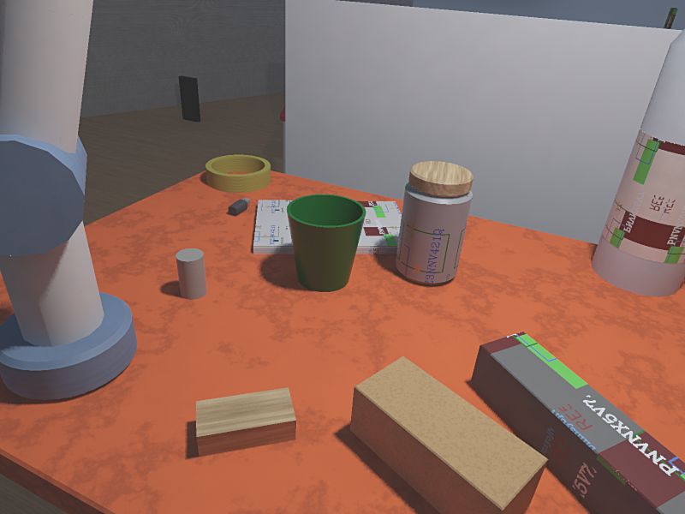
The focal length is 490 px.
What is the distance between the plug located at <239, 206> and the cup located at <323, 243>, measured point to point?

roughly 209 mm

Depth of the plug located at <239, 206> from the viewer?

roughly 612 mm

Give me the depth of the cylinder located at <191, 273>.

roughly 442 mm

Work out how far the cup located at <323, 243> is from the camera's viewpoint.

roughly 442 mm

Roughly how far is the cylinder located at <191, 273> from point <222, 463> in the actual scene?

roughly 187 mm

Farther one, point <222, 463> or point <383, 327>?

point <383, 327>

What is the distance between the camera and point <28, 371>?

roughly 325 mm

